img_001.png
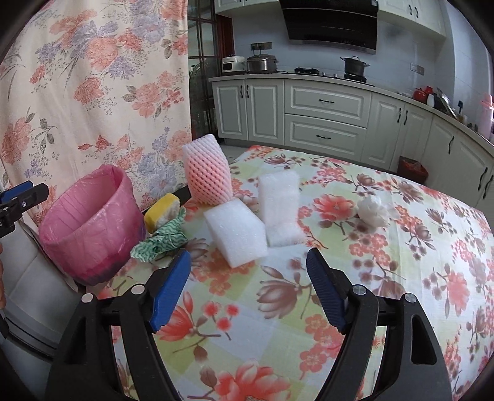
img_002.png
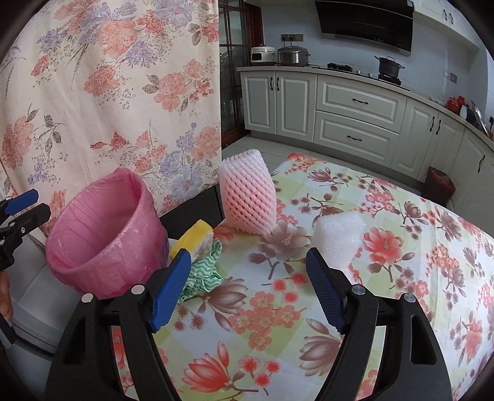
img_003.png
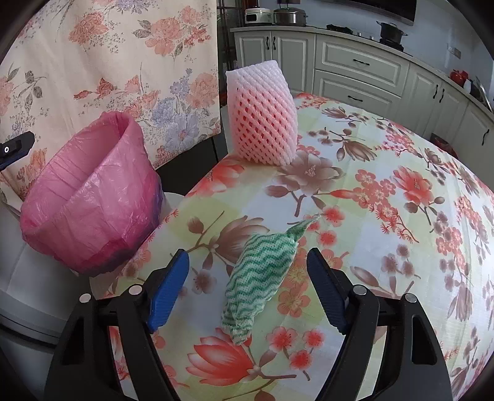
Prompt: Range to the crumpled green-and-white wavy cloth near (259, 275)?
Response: 116mm, roughly.

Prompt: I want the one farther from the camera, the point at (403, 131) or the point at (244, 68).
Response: The point at (403, 131) is the more distant one.

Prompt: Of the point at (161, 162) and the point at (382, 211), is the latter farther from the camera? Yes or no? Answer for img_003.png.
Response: no

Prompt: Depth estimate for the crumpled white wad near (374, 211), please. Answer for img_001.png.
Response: Close to 242mm.

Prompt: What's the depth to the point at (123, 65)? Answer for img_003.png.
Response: Around 254mm.

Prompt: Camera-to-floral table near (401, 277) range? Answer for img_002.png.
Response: Approximately 192mm.

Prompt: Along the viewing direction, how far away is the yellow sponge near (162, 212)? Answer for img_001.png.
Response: Maybe 261mm.

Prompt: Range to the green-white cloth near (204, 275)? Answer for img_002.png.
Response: Roughly 207mm from the viewpoint.

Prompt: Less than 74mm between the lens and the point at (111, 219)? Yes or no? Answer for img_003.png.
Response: no

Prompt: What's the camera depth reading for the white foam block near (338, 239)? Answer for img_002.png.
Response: Roughly 182mm.

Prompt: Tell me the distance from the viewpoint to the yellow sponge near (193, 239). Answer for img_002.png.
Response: That's 226mm.

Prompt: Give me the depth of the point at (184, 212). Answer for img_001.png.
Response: Its depth is about 279mm.

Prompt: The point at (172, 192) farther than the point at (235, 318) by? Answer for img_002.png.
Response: Something like 353mm.

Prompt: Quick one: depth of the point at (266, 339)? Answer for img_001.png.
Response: That's 162mm.

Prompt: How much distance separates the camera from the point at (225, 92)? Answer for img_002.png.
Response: Depth: 1813mm.

